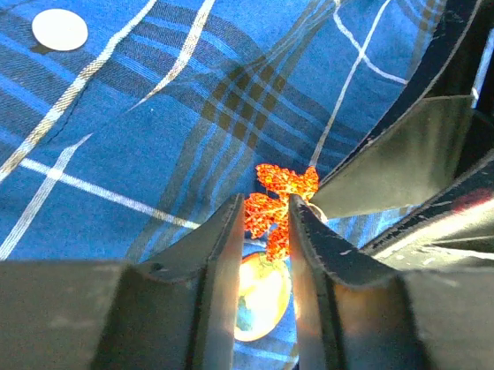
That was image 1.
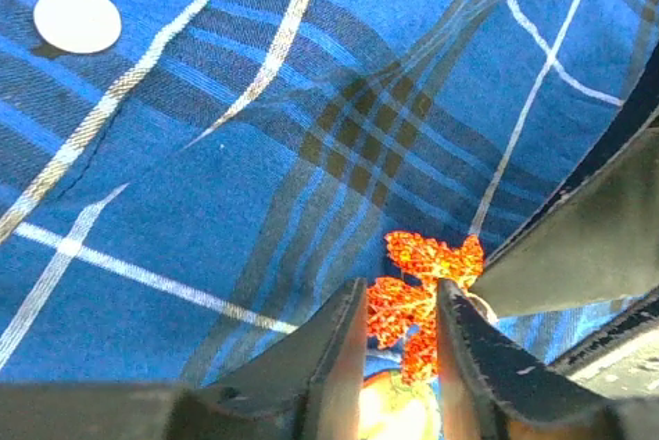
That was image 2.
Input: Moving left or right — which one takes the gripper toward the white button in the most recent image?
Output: left
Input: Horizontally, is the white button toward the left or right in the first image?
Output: left
